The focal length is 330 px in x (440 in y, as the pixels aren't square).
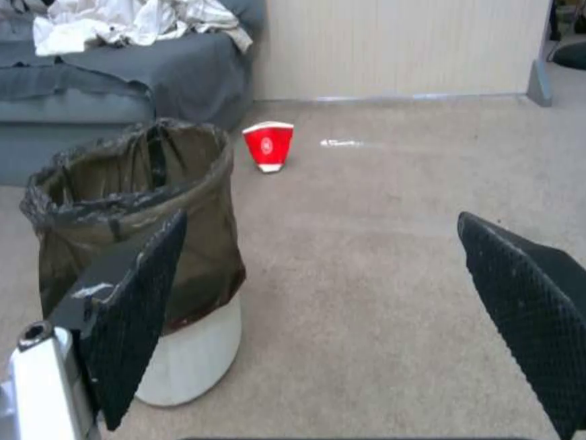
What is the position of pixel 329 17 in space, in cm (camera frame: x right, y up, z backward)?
(15.0, 62.6, -136.6)

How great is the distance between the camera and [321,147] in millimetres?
1102

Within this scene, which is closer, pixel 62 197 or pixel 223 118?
pixel 62 197

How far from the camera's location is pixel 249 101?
1.477 metres

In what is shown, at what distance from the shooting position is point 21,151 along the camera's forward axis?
101.2 cm

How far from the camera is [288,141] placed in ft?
3.259

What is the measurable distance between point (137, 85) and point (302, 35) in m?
0.817

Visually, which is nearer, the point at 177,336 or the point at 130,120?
the point at 177,336

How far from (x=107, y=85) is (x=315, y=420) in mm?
785

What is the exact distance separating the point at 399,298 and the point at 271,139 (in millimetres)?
548

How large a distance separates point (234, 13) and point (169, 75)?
547 mm

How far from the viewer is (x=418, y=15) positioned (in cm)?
130.2

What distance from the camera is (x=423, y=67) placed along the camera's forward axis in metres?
1.365

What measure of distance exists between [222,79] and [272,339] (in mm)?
796

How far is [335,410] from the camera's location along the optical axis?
435 millimetres

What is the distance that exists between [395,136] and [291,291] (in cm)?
68.5

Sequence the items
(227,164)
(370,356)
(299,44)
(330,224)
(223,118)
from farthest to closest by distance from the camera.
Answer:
1. (299,44)
2. (223,118)
3. (330,224)
4. (370,356)
5. (227,164)

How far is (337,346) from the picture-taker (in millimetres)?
513

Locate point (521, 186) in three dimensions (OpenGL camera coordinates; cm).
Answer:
(56.3, 6.1, -82.0)

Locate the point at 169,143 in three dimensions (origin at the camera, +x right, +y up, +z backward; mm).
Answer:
(-200, 93, -531)

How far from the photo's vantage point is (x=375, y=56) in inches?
54.56

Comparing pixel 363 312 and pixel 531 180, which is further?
pixel 531 180

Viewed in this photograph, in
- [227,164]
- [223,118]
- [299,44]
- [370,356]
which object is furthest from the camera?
[299,44]
